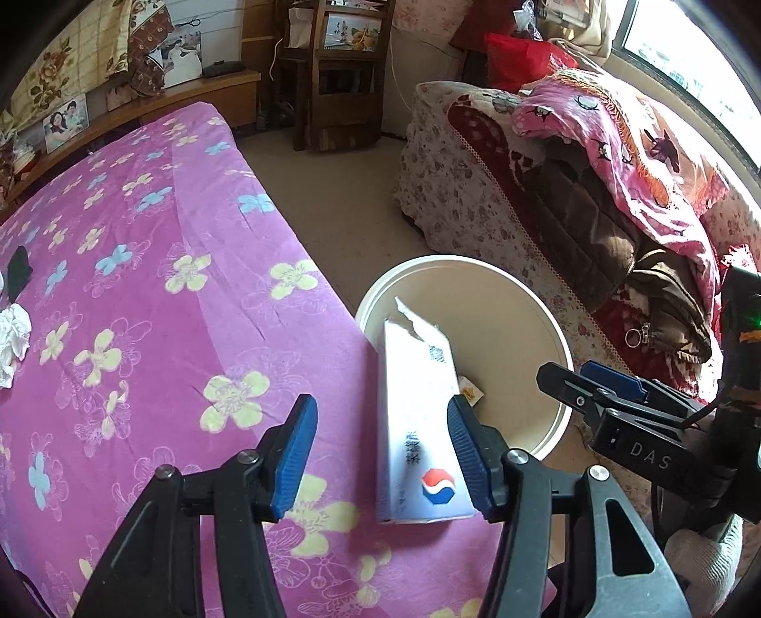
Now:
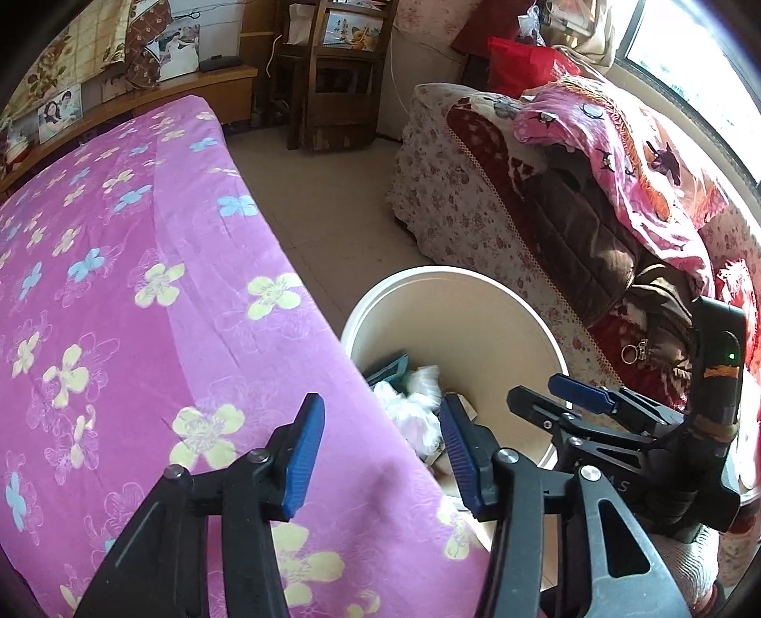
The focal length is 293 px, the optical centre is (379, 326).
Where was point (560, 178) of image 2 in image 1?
[558, 169]
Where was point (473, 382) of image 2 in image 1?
[480, 365]
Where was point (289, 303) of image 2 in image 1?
[308, 284]
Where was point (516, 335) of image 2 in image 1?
[520, 319]
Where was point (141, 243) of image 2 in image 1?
[168, 238]
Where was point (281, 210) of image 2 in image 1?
[291, 210]
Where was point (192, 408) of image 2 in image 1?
[222, 376]
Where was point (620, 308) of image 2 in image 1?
[622, 293]
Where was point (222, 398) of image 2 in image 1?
[249, 366]
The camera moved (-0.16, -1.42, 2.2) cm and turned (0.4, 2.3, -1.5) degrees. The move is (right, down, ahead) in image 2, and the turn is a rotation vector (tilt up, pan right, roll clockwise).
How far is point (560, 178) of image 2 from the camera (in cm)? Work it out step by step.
In image 1: (558, 169)
Lens distortion: too large to triangulate
Depth by eye ≈ 37.9 cm
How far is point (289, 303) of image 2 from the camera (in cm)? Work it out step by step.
In image 1: (308, 284)
Lens distortion: small
Without the rotation = (308, 284) rotated by (-0.4, -2.3, 1.5) degrees = (297, 284)
Parallax in y = 284 − 303 = -19 px
Pixels from centre = 284 − 326 = -42 px
Depth = (focal length × move down − pixels from centre × move ahead) ÷ parallax = (293 × (-1.42) − (-42) × 2.2) ÷ (-19) = (-416.06 − (-92.4)) ÷ (-19) = -323.66 ÷ (-19) = 17.0 cm
